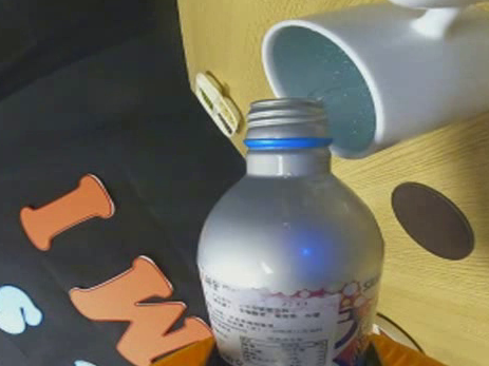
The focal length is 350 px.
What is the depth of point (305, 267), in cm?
9.0
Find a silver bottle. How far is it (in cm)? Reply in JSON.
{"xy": [289, 241], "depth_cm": 9.1}
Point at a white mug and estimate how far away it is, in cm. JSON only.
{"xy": [407, 70], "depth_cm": 8.7}
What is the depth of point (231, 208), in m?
0.100
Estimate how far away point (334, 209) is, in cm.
9.7
